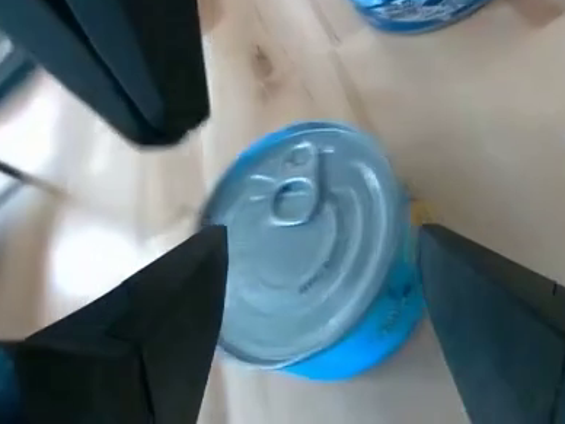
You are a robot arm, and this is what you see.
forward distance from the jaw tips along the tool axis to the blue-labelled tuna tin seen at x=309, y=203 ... 1.3 centimetres
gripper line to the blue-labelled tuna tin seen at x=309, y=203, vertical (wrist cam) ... Up 0.6 centimetres
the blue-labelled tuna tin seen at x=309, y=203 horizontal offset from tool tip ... Left 0.4 centimetres
